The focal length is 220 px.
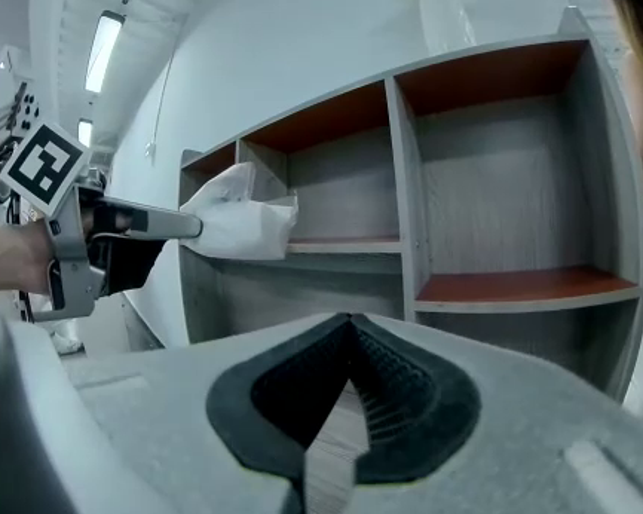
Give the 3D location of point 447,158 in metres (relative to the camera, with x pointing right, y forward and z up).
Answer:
(0.197, 0.291, 0.149)

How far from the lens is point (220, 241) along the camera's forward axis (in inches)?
9.30

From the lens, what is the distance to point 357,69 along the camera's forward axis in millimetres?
354

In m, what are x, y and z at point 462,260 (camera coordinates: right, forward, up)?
(0.214, 0.306, -0.013)

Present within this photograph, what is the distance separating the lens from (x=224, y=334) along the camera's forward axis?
71.8 centimetres

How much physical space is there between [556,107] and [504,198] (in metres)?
0.17

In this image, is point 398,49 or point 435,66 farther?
point 398,49

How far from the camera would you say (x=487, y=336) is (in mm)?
297

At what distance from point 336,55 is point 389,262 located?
0.47m

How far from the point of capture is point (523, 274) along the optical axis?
0.24 m

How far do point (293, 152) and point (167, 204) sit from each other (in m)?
0.91

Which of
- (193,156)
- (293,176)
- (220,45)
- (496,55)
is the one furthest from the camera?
(220,45)

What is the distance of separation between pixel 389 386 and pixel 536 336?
1.134ft

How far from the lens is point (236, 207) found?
232 millimetres

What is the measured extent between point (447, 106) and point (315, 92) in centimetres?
30.6

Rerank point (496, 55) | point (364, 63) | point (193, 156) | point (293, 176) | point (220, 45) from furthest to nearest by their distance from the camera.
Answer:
point (220, 45) → point (193, 156) → point (293, 176) → point (364, 63) → point (496, 55)

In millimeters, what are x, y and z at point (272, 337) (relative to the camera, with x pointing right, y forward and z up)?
(-20, 92, -33)

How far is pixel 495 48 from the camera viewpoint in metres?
0.13

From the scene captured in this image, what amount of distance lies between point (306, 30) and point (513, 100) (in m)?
0.55

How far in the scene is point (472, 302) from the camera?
196mm

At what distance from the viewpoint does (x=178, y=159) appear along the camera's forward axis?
3.009 feet
